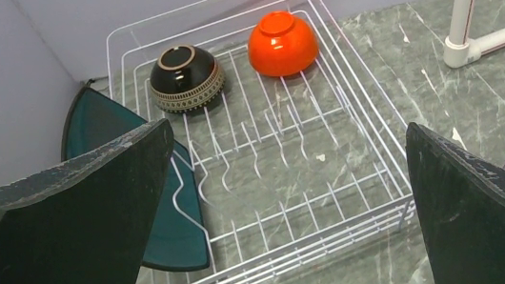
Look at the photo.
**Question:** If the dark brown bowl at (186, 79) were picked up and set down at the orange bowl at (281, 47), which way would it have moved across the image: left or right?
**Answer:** right

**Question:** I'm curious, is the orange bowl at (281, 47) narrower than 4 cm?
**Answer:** nope

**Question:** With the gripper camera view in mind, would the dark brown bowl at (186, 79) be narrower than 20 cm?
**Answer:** yep

